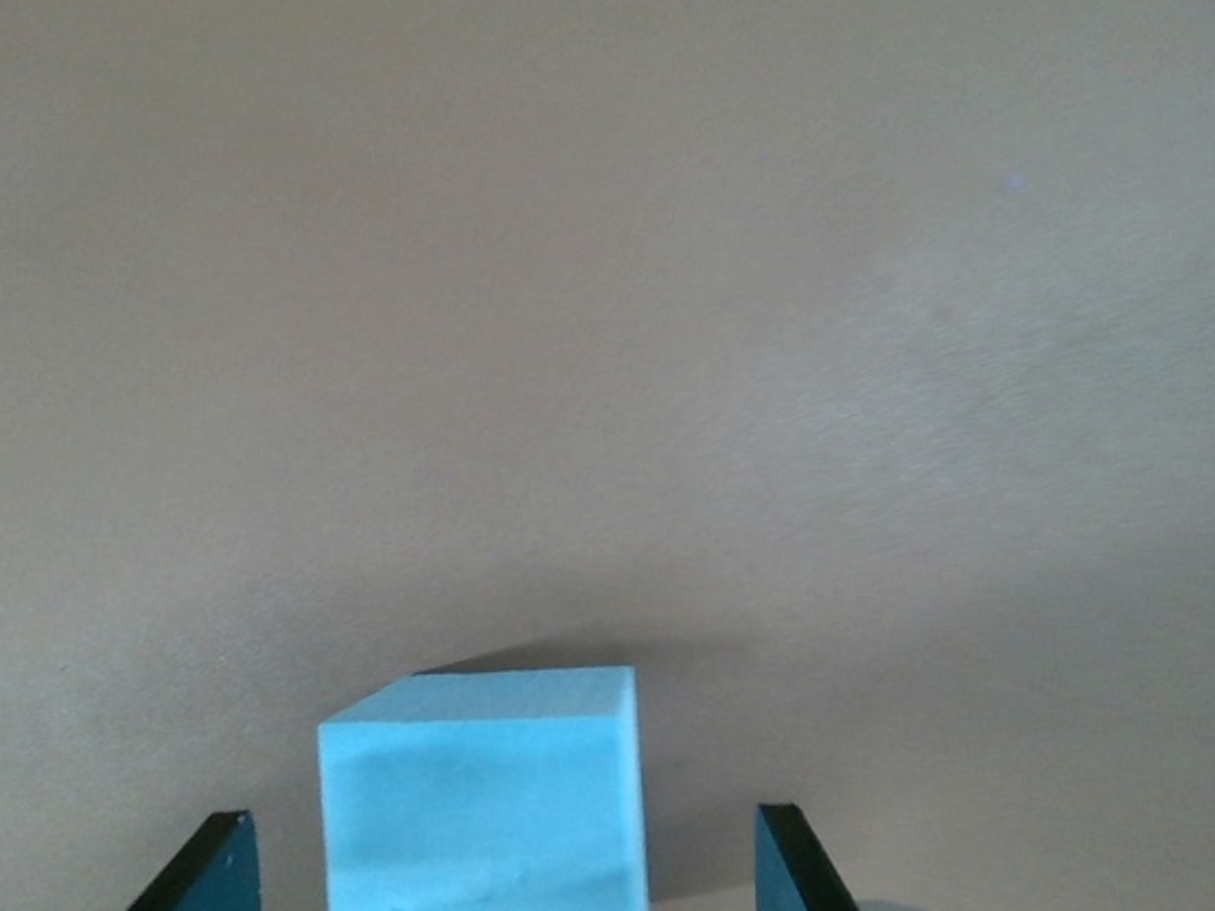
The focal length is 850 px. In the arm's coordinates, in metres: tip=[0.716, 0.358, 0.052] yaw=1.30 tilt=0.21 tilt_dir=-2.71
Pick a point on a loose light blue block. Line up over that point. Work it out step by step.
Loose light blue block: pixel (487, 850)
Going straight down, the gripper lands at: (507, 822)
Error right in the picture ≈ -0.002 m
Error up in the picture ≈ -0.003 m
Picture right, in the arm's axes = (cos(yaw), sin(yaw)) = (cos(1.30), sin(1.30)) = (0.267, 0.964)
Picture up, in the arm's axes = (-sin(yaw), cos(yaw)) = (-0.964, 0.267)
Move = error right × picture right + error up × picture up = -0.002 × (0.267, 0.964) + (-0.003) × (-0.964, 0.267) = (0.002, -0.003) m
Goal = tip + move = (0.716, 0.358) + (0.002, -0.003) = (0.718, 0.355) m
Length of the move = √(0.002² + (-0.003)²) = 0.004 m
Lined up already (within 0.02 m)? 0.004 < 0.02, so yes
